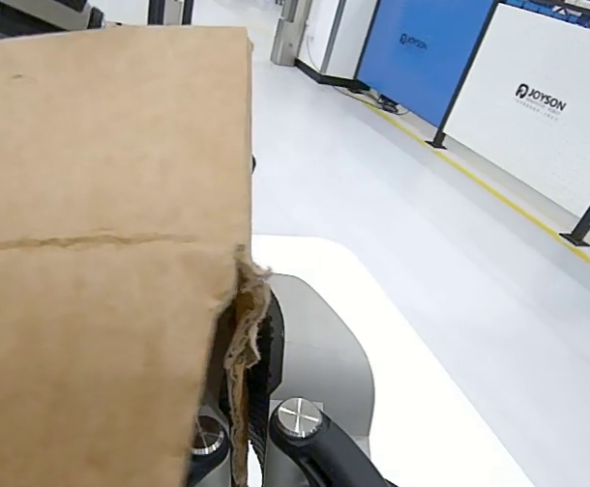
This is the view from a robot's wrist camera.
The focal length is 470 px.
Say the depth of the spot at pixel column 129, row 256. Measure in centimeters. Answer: about 6.4 centimeters
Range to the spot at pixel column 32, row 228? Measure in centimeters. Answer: about 6.7 centimeters
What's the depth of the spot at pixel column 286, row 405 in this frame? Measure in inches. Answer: about 3.3 inches
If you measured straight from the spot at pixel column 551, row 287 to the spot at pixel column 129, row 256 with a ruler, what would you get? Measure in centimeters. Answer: about 246.0 centimeters
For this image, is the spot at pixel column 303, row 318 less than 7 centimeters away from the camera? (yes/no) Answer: no
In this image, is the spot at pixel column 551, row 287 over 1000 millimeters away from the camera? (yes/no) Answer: yes
